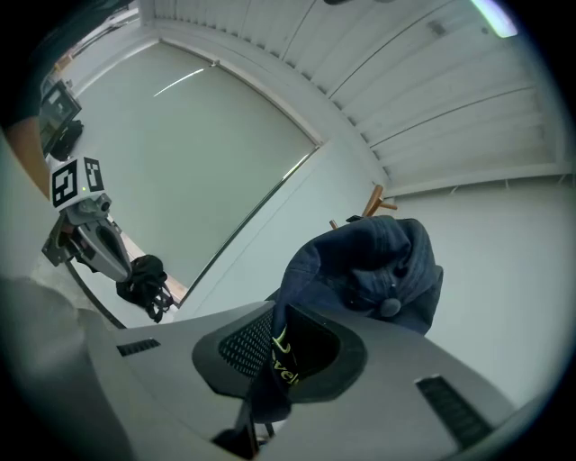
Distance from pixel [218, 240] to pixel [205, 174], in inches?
21.7 inches

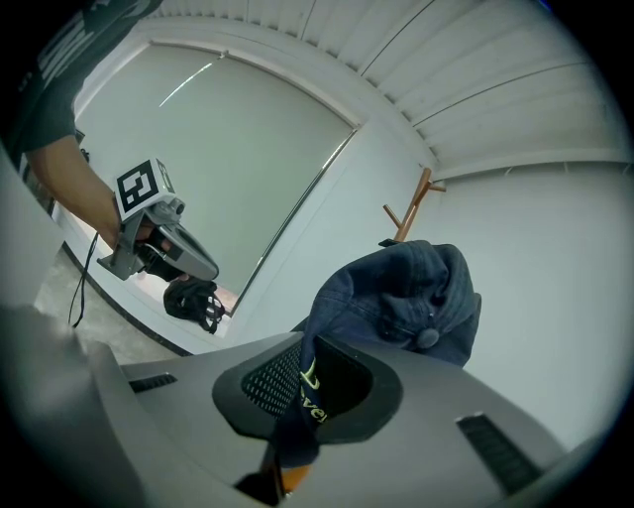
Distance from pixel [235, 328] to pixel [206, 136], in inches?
58.3 inches

